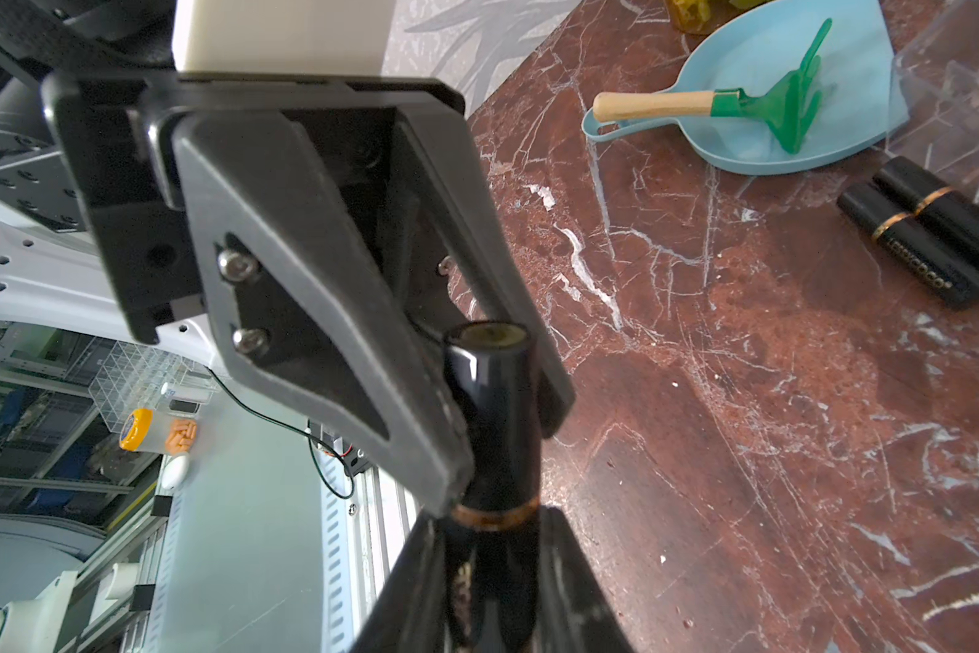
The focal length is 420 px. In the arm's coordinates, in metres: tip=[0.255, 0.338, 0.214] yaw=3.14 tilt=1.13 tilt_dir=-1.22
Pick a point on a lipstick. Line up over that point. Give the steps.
Lipstick: at (955, 219)
Where the gripper would land: (708, 547)
Offset right in the image: about 0.156 m
Offset up in the image: about 0.132 m
Image right, in the arm's axes = (cos(yaw), sin(yaw)) = (cos(3.14), sin(3.14)) = (-1.000, 0.002)
Image up, in the arm's axes = (-sin(yaw), cos(yaw)) = (-0.002, -1.000)
Move = offset right * image right + offset up * image up = 0.156 * (-1.000, 0.002) + 0.132 * (-0.002, -1.000) = (-0.156, -0.132) m
New position = tip + move = (0.255, 0.338) + (-0.156, -0.132) = (0.099, 0.206) m
Distance to move = sqrt((-0.156)^2 + (-0.132)^2) = 0.204 m
Lined up already (within 0.02 m)? 0.204 >= 0.02, so no
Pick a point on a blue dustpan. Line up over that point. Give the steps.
Blue dustpan: at (754, 50)
Where the gripper would land: (708, 547)
Offset right in the image: about 0.119 m
Offset up in the image: about 0.325 m
Image right, in the arm's axes = (cos(yaw), sin(yaw)) = (cos(3.14), sin(3.14)) = (-1.000, 0.002)
Image up, in the arm's axes = (-sin(yaw), cos(yaw)) = (-0.002, -1.000)
Move = offset right * image right + offset up * image up = 0.119 * (-1.000, 0.002) + 0.325 * (-0.002, -1.000) = (-0.120, -0.325) m
New position = tip + move = (0.255, 0.338) + (-0.120, -0.325) = (0.135, 0.013) m
Distance to move = sqrt((-0.120)^2 + (-0.325)^2) = 0.346 m
Lined up already (within 0.02 m)? 0.346 >= 0.02, so no
